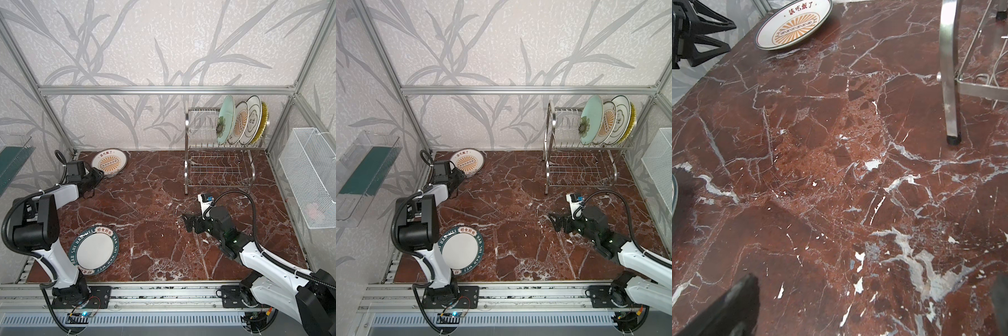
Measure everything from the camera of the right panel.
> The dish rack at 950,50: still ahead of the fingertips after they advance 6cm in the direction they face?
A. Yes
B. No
A.
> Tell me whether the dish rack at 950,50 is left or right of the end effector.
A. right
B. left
A.
